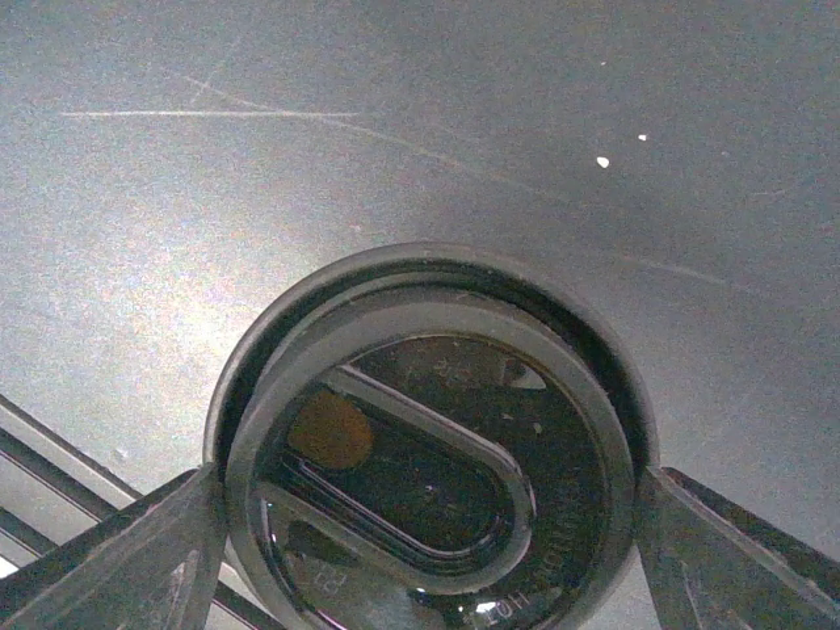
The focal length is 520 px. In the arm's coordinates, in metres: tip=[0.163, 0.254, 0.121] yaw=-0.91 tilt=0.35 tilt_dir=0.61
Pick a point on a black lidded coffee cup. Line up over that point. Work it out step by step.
Black lidded coffee cup: pixel (433, 460)
Spot straight below the gripper: (429, 495)
Offset right in the picture ≈ 0.000 m
Offset up in the picture ≈ 0.009 m
Picture right, in the arm's axes = (cos(yaw), sin(yaw)) = (cos(-0.91), sin(-0.91)) = (0.614, -0.790)
Picture up, in the arm's axes = (-sin(yaw), cos(yaw)) = (0.790, 0.614)
Move = offset right * picture right + offset up * picture up = 0.000 * (0.614, -0.790) + 0.009 * (0.790, 0.614) = (0.007, 0.006) m
Goal = tip + move = (0.163, 0.254) + (0.007, 0.006) = (0.170, 0.260) m
Distance to move = sqrt(0.007^2 + 0.006^2) = 0.009 m
Lined up before the move (within 0.02 m)? 0.009 < 0.02, so yes
